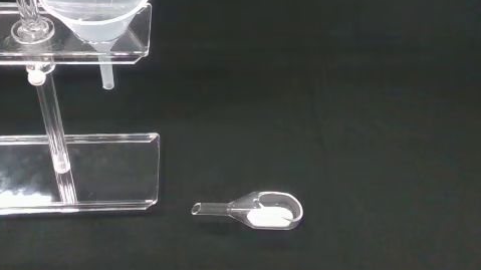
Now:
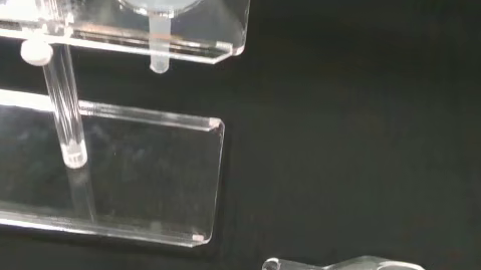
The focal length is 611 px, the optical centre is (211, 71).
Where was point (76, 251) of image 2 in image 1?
[69, 220]
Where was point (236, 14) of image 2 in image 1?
[142, 40]
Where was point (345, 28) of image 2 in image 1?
[238, 70]
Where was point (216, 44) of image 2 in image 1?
[133, 52]
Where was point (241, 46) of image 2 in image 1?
[146, 51]
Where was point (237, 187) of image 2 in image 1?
[172, 171]
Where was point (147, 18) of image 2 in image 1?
[96, 45]
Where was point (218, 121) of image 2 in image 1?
[155, 135]
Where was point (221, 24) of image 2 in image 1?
[135, 45]
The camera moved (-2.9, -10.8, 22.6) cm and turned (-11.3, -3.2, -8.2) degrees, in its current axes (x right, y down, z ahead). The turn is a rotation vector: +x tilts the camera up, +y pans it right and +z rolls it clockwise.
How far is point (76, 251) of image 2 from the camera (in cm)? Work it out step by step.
Same point in image 1: (69, 220)
Lens distortion: small
Without the rotation = (69, 220) rotated by (11.3, 3.2, 8.2) degrees = (97, 78)
Disparity in y = 78 − 251 = -173 px
Pixels from centre = 78 − 71 = 7 px
Depth = (focal length × move down − pixels from centre × move ahead) / disparity = (611 × (-10.8) − 7 × 22.6) / (-173) = (-6598.8 − 158.2) / (-173) = -6757 / (-173) = 39.1 cm
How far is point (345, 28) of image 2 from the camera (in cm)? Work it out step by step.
Same point in image 1: (238, 70)
Lens distortion: small
Without the rotation = (238, 70) rotated by (11.3, 3.2, 8.2) degrees = (282, -46)
Disparity in y = -46 − 28 = -74 px
Pixels from centre = -46 − 71 = -117 px
Depth = (focal length × move down − pixels from centre × move ahead) / disparity = (611 × (-10.8) − (-117) × 22.6) / (-74) = (-6598.8 − (-2644.2)) / (-74) = -3954.6 / (-74) = 53.4 cm
